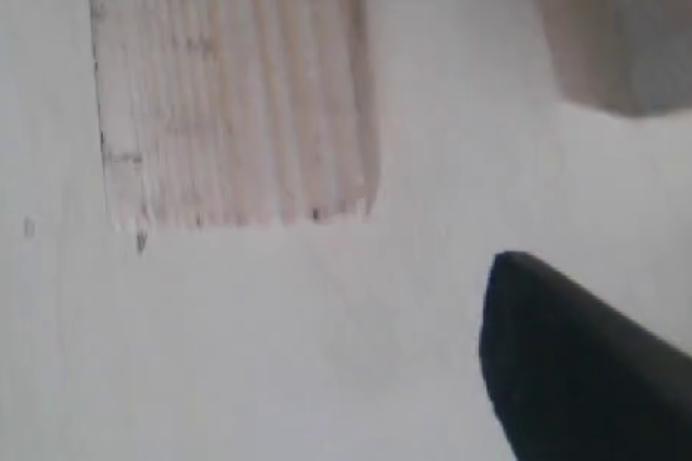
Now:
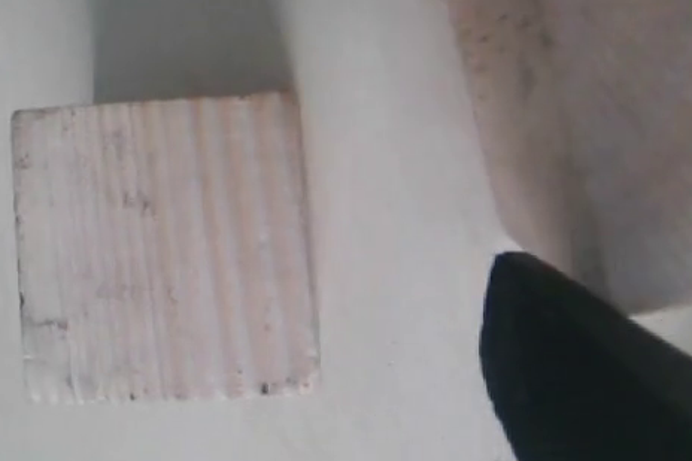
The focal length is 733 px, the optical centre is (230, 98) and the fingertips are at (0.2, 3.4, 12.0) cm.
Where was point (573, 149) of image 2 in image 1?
out of view
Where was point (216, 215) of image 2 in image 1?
[271, 55]
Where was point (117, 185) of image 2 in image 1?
[181, 31]
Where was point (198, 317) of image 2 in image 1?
[255, 149]
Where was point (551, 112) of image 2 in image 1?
out of view
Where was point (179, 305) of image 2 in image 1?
[238, 139]
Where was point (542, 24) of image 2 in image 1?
out of view
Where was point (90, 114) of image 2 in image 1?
out of view
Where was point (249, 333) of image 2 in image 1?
[302, 163]
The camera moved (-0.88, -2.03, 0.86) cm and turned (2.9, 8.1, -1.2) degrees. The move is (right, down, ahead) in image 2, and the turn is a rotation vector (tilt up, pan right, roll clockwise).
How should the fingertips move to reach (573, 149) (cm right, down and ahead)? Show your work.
In image 1: out of view, so can't triangulate
Depth by eye ~ 10.4 cm
Right of the camera = (x - centre x) * depth / focal length = (573 - 230) * 10.4 / 733 = 4.9 cm
Down from the camera = (y - centre y) * depth / focal length = (149 - 98) * 10.4 / 733 = 0.7 cm
From the fingertips = (right, down, depth) - fingertips = (4.9, 0.7, 10.4) - (0.2, 3.4, 12.0) = (4.7, -2.7, -1.6) cm
If I closed now, would that point be between the fingertips? no
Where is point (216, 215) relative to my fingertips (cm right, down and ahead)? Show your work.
In image 1: (271, 55)
Lens distortion: small
Corrected for the turn = (271, 55) rotated by (-2.9, -8.1, 1.2) degrees = (168, 92)
Shift in y = 92 - 215 = -123 px
Pixels from centre = 92 - 98 = -6 px
Depth = (focal length * move down - pixels from centre * move ahead) / shift = (733 * (-2.03) - (-6) * 0.86) / (-123) = (-1487.99 - (-5.16)) / (-123) = -1482.83 / (-123) = 12.1 cm
Right of the camera = (x - centre x) * depth / focal length = (216 - 230) * 12.1 / 733 = -0.2 cm
Down from the camera = (y - centre y) * depth / focal length = (215 - 98) * 12.1 / 733 = 1.9 cm
From the fingertips = (right, down, depth) - fingertips = (-0.2, 1.9, 12.1) - (0.2, 3.4, 12.0) = (-0.4, -1.5, 0.1) cm
If I closed now, would that point be between the fingertips? maybe
